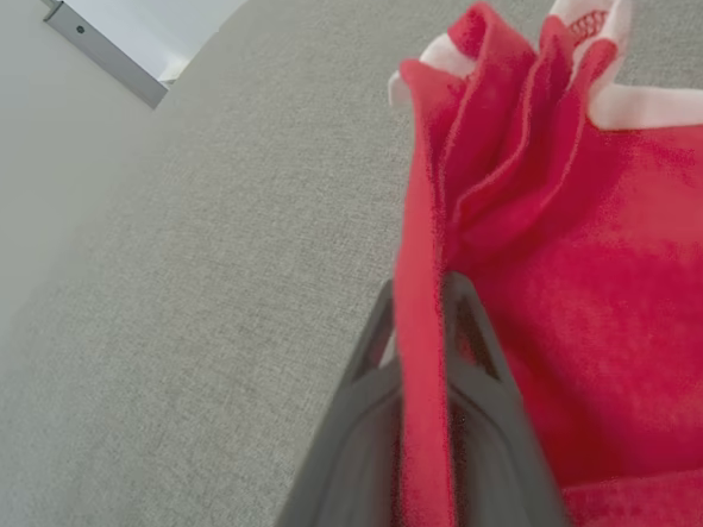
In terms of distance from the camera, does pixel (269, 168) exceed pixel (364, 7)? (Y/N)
N
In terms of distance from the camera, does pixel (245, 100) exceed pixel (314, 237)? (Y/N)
Y
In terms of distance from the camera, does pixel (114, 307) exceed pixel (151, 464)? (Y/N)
Y
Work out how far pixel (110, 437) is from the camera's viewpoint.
31.6 cm
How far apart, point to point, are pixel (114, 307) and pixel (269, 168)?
14.2 cm
